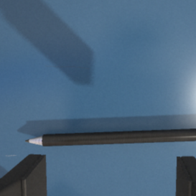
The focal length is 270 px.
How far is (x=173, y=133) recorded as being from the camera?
173 millimetres

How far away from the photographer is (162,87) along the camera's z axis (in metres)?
0.175

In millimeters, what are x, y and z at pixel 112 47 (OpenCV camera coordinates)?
(10, -32, 173)

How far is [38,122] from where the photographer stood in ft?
0.628

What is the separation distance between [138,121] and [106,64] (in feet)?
0.145

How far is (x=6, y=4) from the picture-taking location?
17.7 centimetres

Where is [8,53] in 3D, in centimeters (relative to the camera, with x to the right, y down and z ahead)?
(-5.9, -2.9, 18.4)

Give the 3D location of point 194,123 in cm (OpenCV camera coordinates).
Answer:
(6.5, 1.7, 17.7)

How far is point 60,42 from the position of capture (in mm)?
178

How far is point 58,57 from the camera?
0.590 feet

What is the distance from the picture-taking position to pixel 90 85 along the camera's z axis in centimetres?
18.1

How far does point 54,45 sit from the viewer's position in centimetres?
17.8

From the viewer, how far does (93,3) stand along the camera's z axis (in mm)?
169
